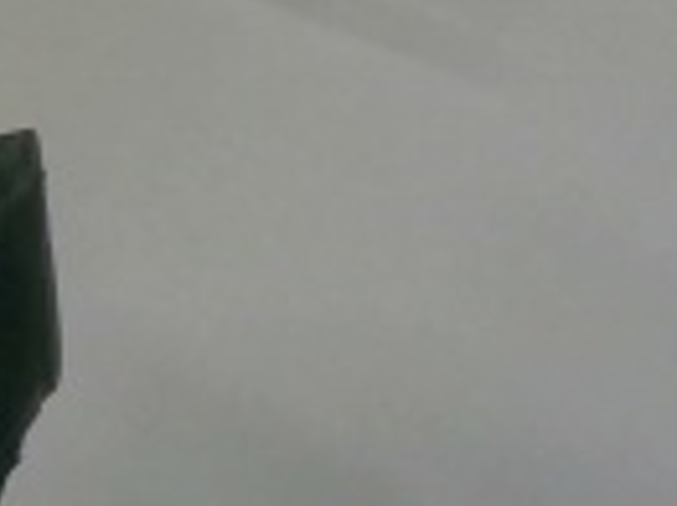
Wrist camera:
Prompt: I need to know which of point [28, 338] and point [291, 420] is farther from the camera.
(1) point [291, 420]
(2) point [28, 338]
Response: 1

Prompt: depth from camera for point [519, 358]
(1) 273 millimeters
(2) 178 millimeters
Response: 2

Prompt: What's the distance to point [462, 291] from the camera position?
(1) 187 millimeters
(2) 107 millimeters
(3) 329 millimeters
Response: 1

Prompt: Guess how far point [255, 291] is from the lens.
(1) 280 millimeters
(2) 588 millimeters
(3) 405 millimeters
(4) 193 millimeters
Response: 4

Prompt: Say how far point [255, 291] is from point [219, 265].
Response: 9 millimeters.

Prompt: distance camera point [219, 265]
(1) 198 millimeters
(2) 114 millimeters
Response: 1

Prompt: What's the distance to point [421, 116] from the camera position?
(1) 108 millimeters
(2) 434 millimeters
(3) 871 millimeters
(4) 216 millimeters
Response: 4

